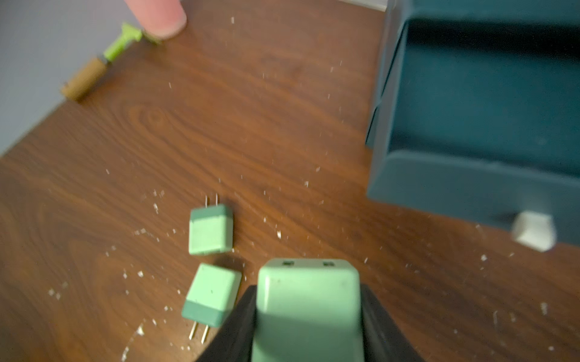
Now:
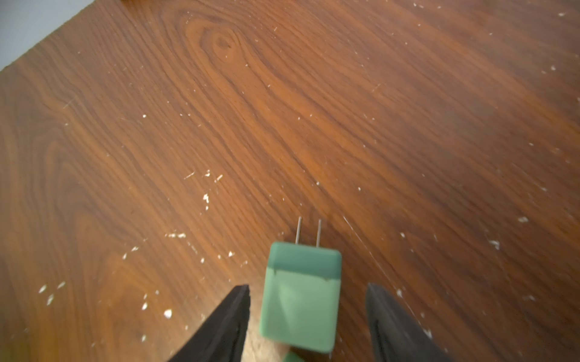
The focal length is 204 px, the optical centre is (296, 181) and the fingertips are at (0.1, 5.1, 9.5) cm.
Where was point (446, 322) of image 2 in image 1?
[287, 225]
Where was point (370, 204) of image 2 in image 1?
[247, 183]
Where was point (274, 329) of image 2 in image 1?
[194, 247]
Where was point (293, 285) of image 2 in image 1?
[202, 225]
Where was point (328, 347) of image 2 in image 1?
[222, 245]
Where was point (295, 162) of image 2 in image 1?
[206, 173]
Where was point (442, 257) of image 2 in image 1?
[283, 196]
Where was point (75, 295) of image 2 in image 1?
[76, 287]
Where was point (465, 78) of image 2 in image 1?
[289, 109]
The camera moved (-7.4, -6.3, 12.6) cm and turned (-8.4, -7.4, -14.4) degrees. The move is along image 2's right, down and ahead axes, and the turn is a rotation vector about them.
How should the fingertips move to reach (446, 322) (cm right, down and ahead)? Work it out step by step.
Match in image 1: (287, 225)
Lens distortion: small
With the camera's turn undone = (287, 225) rotated by (8.4, 7.4, 14.4) degrees = (306, 194)
Parallax in x = 306 - 446 = -140 px
Pixels from centre = 306 - 296 = 10 px
Depth = (focal length * move right - pixels from centre * move ahead) / parallax = (204 * (-7.4) - 10 * 12.6) / (-140) = (-1509.6 - 126) / (-140) = -1635.6 / (-140) = 11.7 cm
Right of the camera ~ 8.6 cm
Down from the camera ~ 7.6 cm
From the fingertips = (right, down, depth) - fingertips = (8.6, 7.6, 11.7) - (0.1, 5.1, 9.5) = (8.5, 2.5, 2.2) cm
Between the fingers? no
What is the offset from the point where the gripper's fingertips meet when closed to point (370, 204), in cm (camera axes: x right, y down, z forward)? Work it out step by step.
Match in image 1: (247, 183)
Lens distortion: small
With the camera's turn undone = (247, 183) rotated by (8.4, 7.4, 14.4) degrees = (278, 145)
Parallax in x = 278 - 370 = -92 px
Pixels from centre = 278 - 296 = -18 px
Depth = (focal length * move right - pixels from centre * move ahead) / parallax = (204 * (-7.4) - (-18) * 12.6) / (-92) = (-1509.6 - (-226.8)) / (-92) = -1282.8 / (-92) = 13.9 cm
Right of the camera = (x - centre x) * depth / focal length = (370 - 296) * 13.9 / 204 = 5.0 cm
Down from the camera = (y - centre y) * depth / focal length = (204 - 181) * 13.9 / 204 = 1.6 cm
From the fingertips = (right, down, depth) - fingertips = (5.0, 1.6, 13.9) - (0.1, 5.1, 9.5) = (4.9, -3.5, 4.4) cm
Between the fingers? no
